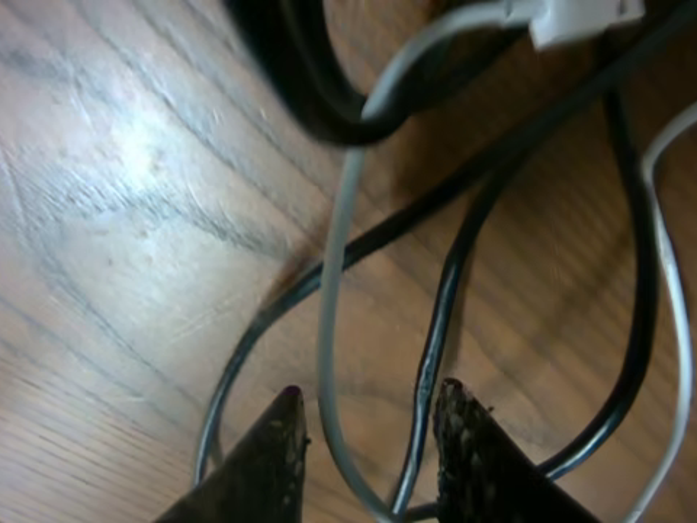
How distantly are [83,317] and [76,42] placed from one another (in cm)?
7.9

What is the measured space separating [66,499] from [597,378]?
20.7 centimetres

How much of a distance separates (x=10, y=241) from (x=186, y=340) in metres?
0.056

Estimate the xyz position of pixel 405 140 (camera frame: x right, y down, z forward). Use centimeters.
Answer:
(1.5, -3.1, 12.0)

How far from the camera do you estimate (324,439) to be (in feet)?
0.565

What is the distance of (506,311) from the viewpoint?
0.478 feet

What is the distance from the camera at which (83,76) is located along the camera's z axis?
0.113 metres

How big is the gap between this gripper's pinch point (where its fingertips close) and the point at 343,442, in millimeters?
82

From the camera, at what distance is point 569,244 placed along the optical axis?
13.5 centimetres

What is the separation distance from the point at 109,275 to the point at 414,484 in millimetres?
132

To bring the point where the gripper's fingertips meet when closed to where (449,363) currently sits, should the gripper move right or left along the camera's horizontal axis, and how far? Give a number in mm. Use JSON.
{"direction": "right", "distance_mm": 31}

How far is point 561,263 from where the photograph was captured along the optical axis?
0.452 feet

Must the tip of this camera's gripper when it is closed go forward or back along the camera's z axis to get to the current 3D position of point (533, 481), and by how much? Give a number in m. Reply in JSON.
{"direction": "back", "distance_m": 0.036}

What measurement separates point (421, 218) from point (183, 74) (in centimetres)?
7.0

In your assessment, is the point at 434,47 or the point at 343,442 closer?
the point at 434,47

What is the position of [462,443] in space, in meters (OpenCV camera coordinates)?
(0.018, 0.028, 0.072)

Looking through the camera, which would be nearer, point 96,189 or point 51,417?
point 96,189

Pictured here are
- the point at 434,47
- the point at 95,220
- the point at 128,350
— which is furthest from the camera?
the point at 128,350

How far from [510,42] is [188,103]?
0.079 m

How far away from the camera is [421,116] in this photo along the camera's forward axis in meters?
0.118

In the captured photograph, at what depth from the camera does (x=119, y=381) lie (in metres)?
0.159

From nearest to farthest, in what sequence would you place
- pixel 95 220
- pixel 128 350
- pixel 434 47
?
1. pixel 434 47
2. pixel 95 220
3. pixel 128 350

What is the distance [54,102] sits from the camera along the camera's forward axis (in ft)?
0.381

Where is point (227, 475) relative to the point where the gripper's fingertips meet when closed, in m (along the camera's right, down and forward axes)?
(-0.018, -0.006, -0.032)

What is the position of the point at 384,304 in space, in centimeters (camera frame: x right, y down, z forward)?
(1.1, 1.3, 14.4)

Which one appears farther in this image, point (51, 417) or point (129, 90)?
point (51, 417)

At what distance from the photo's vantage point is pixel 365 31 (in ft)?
0.355
